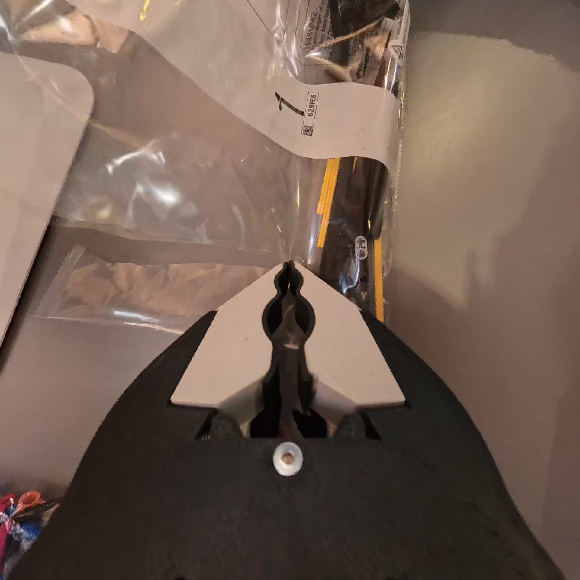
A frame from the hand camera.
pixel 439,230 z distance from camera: 16 centimeters.
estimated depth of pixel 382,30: 15 centimeters.
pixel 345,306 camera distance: 10 centimeters.
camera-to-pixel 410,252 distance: 16 centimeters.
